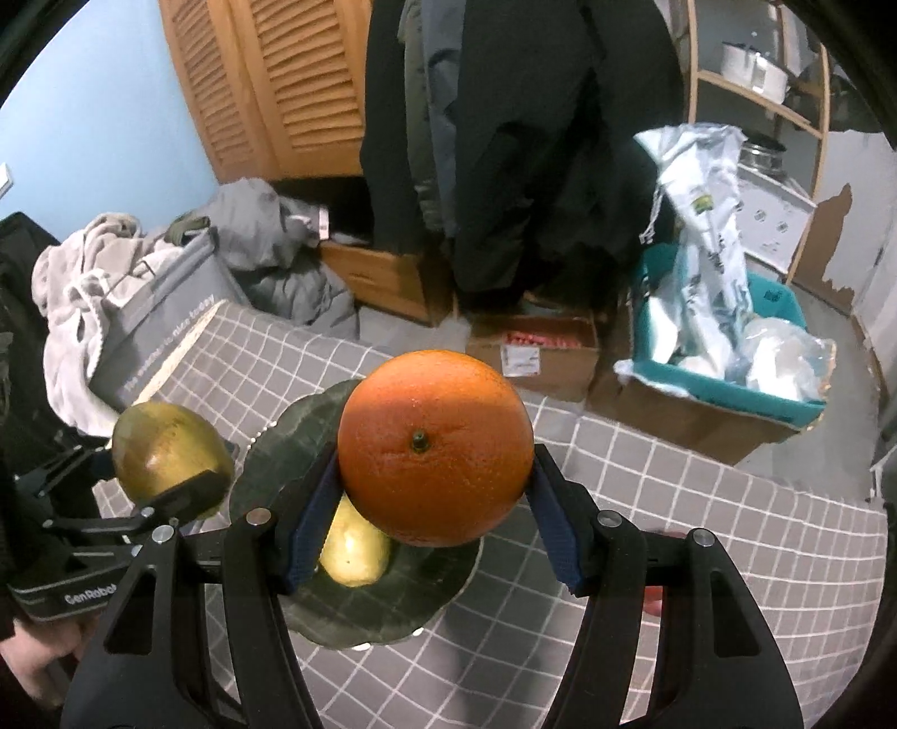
the depth move for the large orange at (434, 441) to reach the teal box at (717, 393), relative to the camera, is farther
To place the large orange at (434, 441) at the teal box at (717, 393), the robot would have to move it horizontally to the right in the image.
